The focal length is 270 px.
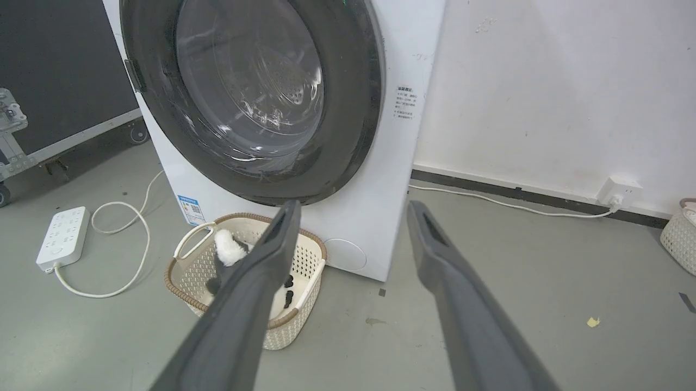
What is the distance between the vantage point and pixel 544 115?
2.684 feet

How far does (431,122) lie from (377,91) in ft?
2.104

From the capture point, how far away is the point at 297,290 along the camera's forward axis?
63.4 centimetres

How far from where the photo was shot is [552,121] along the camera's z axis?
0.819 meters

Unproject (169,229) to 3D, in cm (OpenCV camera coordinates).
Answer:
(-54.2, 11.4, 81.4)

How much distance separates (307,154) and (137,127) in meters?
1.230

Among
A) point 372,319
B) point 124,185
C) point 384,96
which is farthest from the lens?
point 124,185

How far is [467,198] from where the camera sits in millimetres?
1002

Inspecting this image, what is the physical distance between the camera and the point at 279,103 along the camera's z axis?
1.676ft

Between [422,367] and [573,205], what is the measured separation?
83.0 centimetres

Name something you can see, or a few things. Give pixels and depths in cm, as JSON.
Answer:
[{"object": "small dark handle", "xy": [135, 75], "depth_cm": 48.6}, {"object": "white washing machine", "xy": [381, 162], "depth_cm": 46.7}, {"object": "cream lattice basket", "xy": [185, 282], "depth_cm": 56.5}]

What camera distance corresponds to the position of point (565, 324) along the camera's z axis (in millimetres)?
613

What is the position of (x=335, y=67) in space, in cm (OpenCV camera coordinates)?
(-1.5, -17.3, 36.8)

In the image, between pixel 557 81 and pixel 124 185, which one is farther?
pixel 124 185

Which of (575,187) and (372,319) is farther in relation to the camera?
(575,187)

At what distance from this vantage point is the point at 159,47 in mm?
469

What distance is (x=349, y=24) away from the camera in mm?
331

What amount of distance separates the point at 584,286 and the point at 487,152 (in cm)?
48.5
